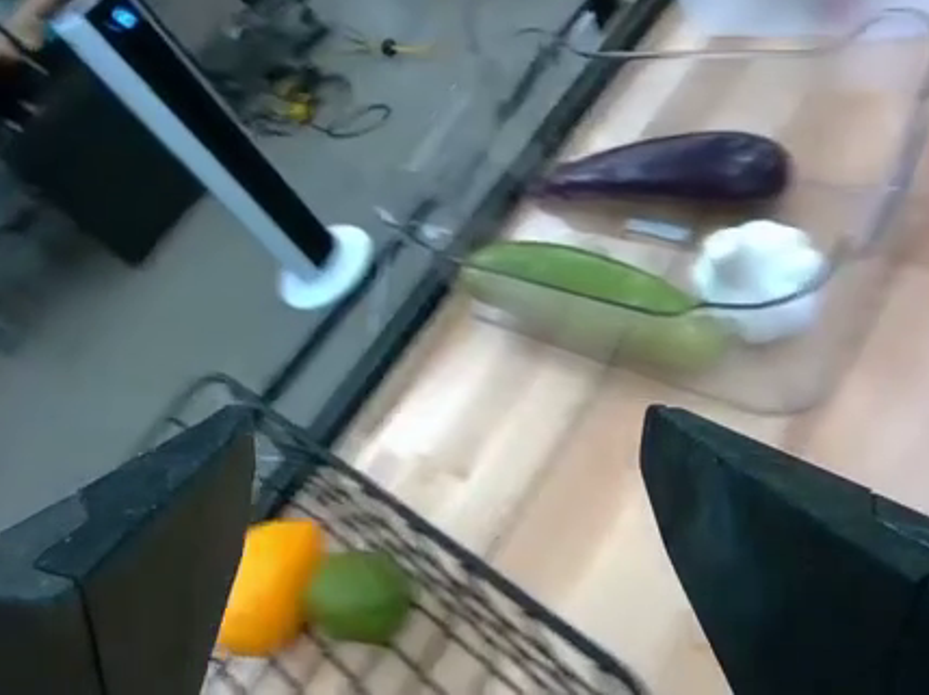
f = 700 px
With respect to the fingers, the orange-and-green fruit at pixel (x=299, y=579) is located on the left.
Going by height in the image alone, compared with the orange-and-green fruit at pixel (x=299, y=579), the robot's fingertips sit higher.
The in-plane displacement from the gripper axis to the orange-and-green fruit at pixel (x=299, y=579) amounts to 5.7 centimetres to the left and 20.6 centimetres down.
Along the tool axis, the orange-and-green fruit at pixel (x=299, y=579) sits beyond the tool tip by 20.5 centimetres.
